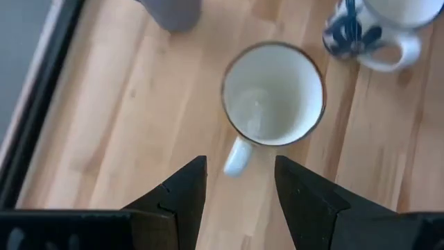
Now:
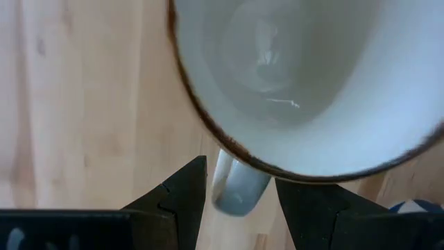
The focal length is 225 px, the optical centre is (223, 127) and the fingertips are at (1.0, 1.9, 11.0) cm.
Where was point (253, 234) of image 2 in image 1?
[241, 235]
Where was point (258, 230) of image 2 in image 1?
[244, 231]
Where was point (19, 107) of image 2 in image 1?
[108, 124]
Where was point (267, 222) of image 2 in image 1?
[251, 225]
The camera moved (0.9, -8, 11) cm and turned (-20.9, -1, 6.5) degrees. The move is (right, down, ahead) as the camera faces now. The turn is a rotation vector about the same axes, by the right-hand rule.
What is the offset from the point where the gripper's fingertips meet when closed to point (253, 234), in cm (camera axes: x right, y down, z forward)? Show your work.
Same point in image 1: (241, 235)
Lens distortion: small
Corrected for the turn = (241, 235) rotated by (20.9, 1, -6.5) degrees = (250, 143)
Parallax in y = 143 - 234 = -91 px
Pixels from centre = 143 - 127 = 16 px
Depth = (focal length * move down - pixels from centre * move ahead) / parallax = (225 * (-8) - 16 * 11) / (-91) = (-1800 - 176) / (-91) = -1976 / (-91) = 21.7 cm
Right of the camera = (x - centre x) * depth / focal length = (253 - 223) * 21.7 / 225 = 2.9 cm
Down from the camera = (y - centre y) * depth / focal length = (234 - 127) * 21.7 / 225 = 10.3 cm
From the fingertips = (right, down, depth) - fingertips = (2.9, 10.3, 21.7) - (1.0, 1.9, 11.0) = (1.9, 8.4, 10.7) cm
Would closing now pinch that exact spot? no
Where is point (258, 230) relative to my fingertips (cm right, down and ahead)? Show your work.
Same point in image 1: (244, 231)
Lens distortion: small
Corrected for the turn = (244, 231) rotated by (20.9, 1, -6.5) degrees = (252, 140)
Parallax in y = 140 - 230 = -90 px
Pixels from centre = 140 - 127 = 13 px
Depth = (focal length * move down - pixels from centre * move ahead) / parallax = (225 * (-8) - 13 * 11) / (-90) = (-1800 - 143) / (-90) = -1943 / (-90) = 21.6 cm
Right of the camera = (x - centre x) * depth / focal length = (258 - 223) * 21.6 / 225 = 3.4 cm
Down from the camera = (y - centre y) * depth / focal length = (230 - 127) * 21.6 / 225 = 9.9 cm
From the fingertips = (right, down, depth) - fingertips = (3.4, 9.9, 21.6) - (1.0, 1.9, 11.0) = (2.4, 8.0, 10.6) cm
Would closing now pinch that exact spot? no
